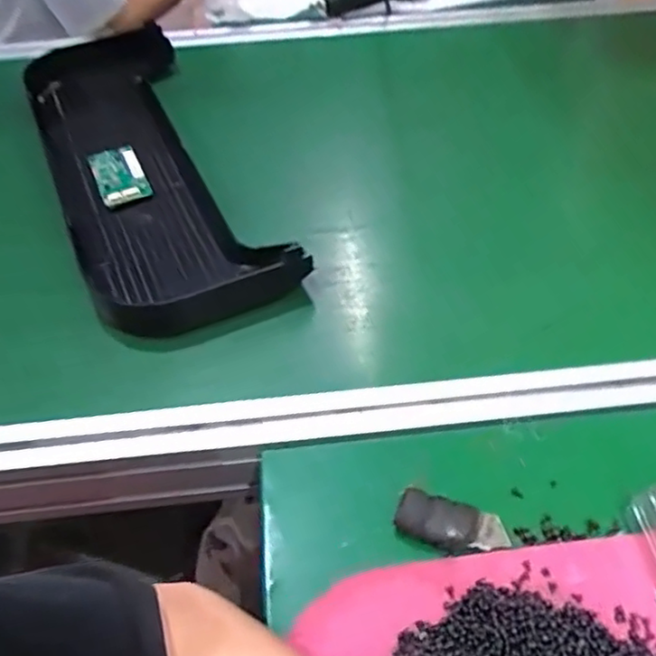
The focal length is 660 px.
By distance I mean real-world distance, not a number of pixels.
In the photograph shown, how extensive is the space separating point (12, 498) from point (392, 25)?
79.7cm

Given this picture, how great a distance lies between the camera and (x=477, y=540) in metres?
0.432

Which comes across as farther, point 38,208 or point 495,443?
point 38,208

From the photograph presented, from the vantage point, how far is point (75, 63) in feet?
2.740

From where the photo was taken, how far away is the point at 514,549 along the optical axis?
428 millimetres

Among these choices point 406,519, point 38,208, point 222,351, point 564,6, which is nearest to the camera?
point 406,519

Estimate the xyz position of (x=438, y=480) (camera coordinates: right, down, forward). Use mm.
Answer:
(78, 107, 466)

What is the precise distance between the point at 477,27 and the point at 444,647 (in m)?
0.793

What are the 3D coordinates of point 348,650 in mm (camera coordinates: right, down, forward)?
(12, 188, 387)

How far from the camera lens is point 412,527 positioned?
17.37 inches

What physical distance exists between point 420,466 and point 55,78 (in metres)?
0.699

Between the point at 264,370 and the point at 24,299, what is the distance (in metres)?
0.245

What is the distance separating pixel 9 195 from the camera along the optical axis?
67.1cm

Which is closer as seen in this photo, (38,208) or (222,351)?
(222,351)

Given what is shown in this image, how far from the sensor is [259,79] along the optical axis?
37.74 inches

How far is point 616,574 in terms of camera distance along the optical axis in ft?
1.353

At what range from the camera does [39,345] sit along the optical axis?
58.9 centimetres

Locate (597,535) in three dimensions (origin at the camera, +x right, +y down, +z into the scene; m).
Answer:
(0.178, 0.137, 0.438)

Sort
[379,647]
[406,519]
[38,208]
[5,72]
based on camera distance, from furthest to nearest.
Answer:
[5,72], [38,208], [406,519], [379,647]

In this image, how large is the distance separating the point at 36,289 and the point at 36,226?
7.5 centimetres

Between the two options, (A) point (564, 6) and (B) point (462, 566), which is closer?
(B) point (462, 566)

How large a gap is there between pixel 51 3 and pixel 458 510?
1.113m

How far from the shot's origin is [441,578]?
41.6 cm
